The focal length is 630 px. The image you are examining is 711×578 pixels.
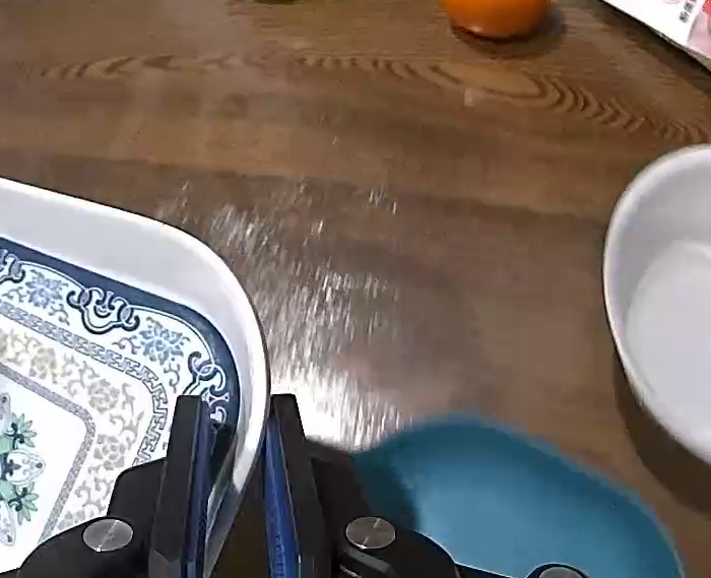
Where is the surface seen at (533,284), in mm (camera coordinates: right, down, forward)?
(71, -1, 242)

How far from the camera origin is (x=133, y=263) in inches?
5.47

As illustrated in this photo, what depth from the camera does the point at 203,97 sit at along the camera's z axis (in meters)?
0.313

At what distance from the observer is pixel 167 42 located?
1.119 feet

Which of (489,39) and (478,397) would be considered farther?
(489,39)

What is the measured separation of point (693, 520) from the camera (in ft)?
0.631

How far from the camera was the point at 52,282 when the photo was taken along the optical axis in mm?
147

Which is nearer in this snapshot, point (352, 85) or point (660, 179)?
point (660, 179)

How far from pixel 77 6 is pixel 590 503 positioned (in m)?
0.427

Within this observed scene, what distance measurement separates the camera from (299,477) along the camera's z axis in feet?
0.308

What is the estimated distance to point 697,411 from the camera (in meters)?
0.210

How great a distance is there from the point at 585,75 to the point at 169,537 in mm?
290

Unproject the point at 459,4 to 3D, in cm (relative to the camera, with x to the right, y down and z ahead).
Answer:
(5.6, -13.7, 28.4)

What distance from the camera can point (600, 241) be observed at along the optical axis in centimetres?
24.7

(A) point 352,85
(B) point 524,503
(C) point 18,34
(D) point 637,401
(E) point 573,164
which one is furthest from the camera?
(C) point 18,34

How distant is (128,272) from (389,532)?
0.299 feet

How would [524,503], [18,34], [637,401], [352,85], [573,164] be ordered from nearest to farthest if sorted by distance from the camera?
[524,503] < [637,401] < [573,164] < [352,85] < [18,34]

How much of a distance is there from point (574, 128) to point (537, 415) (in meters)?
0.136

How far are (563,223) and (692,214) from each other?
0.187 feet

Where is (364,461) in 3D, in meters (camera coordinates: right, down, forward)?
(0.004, 0.055, 0.197)

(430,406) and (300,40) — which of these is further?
(300,40)

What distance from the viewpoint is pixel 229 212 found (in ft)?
0.901

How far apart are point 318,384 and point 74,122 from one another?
212 mm
